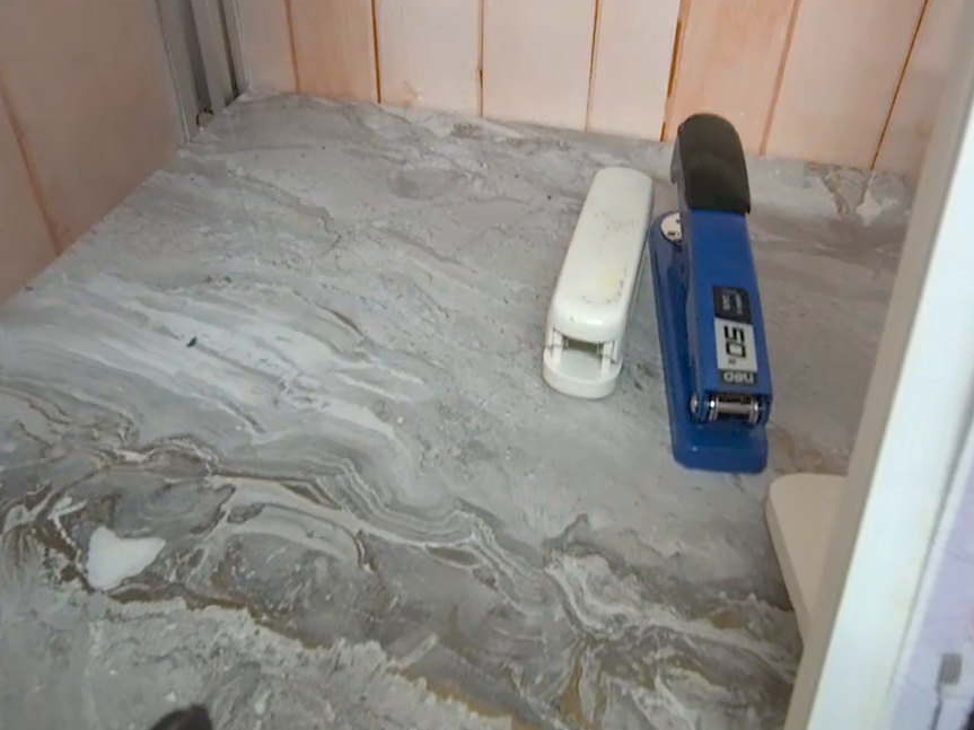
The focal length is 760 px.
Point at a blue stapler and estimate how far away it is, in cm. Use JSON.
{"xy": [713, 350], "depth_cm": 25.3}
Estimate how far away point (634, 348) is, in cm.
30.6
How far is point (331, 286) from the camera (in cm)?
32.0
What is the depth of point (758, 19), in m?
0.427
